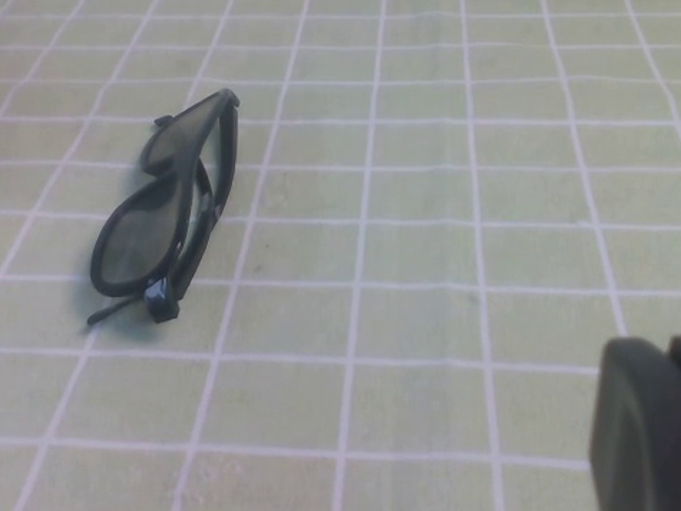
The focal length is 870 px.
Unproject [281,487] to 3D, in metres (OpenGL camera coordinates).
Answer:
(-0.018, -0.073, -0.275)

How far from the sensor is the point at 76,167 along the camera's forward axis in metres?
0.410

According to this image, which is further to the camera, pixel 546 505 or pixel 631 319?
pixel 631 319

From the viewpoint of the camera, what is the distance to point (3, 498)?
0.276 metres

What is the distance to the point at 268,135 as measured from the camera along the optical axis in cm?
42.2

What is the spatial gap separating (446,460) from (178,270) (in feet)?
0.407

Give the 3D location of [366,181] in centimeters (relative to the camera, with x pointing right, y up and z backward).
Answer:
(1.2, 3.3, -39.2)

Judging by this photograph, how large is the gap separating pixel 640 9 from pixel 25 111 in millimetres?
345

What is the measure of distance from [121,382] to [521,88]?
252 mm

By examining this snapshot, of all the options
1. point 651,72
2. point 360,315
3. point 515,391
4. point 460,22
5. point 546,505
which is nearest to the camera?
point 546,505

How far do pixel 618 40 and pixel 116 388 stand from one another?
0.329 m

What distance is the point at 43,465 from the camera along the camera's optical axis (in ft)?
0.934

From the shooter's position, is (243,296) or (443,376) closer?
(443,376)

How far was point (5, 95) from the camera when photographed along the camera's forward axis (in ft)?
1.514

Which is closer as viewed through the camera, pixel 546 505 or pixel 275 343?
pixel 546 505

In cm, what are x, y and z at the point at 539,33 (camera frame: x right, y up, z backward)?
(11.1, 12.3, -48.6)

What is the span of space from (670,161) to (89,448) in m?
0.274

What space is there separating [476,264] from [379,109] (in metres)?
0.122

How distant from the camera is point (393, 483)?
0.900 feet

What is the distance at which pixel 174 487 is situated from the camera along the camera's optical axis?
0.277m

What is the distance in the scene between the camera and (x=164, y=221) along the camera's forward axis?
34.4 cm

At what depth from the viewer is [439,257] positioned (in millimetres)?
352

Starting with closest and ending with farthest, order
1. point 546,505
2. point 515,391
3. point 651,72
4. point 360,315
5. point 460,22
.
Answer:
1. point 546,505
2. point 515,391
3. point 360,315
4. point 651,72
5. point 460,22
